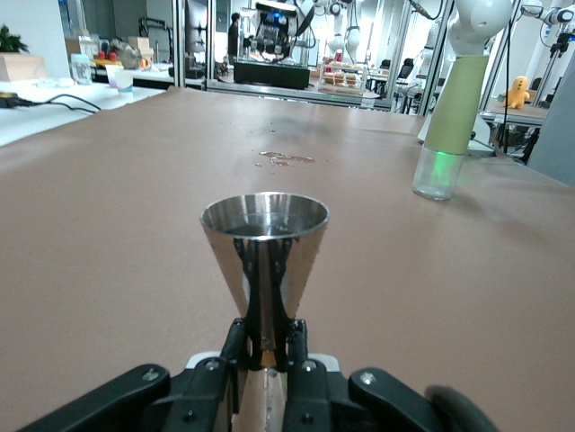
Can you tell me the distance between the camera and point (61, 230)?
0.39 metres

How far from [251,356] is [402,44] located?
2.35 m

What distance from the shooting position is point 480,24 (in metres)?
0.84

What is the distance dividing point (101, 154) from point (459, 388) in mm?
673

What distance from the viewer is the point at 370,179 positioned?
0.68 meters

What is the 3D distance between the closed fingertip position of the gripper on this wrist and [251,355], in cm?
1.8

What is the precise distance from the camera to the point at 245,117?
3.735 ft

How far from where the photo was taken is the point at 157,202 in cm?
48.6

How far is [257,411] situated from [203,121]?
0.96 meters

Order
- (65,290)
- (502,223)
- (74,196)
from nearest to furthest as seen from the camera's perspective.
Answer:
(65,290) → (74,196) → (502,223)

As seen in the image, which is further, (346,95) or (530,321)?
(346,95)

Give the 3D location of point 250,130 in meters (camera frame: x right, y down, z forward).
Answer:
(-0.112, -0.250, 0.972)

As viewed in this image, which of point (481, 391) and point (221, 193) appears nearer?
point (481, 391)

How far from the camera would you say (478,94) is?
0.55 metres

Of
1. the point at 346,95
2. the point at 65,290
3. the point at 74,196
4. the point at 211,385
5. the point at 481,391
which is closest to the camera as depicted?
the point at 211,385

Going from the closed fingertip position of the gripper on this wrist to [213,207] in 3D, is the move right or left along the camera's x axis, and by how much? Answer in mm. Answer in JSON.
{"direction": "left", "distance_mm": 20}

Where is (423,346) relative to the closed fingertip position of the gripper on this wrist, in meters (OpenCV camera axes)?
(0.121, 0.043, 0.124)

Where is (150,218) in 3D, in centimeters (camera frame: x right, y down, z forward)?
(-17.8, -0.2, 44.2)

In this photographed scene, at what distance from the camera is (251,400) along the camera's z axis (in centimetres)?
15.8

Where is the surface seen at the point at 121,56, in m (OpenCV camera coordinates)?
(-1.097, -1.063, 2.246)

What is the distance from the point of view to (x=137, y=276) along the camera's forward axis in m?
0.33

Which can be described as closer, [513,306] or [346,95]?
[513,306]

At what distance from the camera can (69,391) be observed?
22.0 centimetres

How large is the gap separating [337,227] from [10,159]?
0.55 metres

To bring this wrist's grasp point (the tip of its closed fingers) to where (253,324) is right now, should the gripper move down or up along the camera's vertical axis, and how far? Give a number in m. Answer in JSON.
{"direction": "up", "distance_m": 0.022}

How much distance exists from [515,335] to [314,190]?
0.36 meters

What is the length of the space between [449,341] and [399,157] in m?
0.65
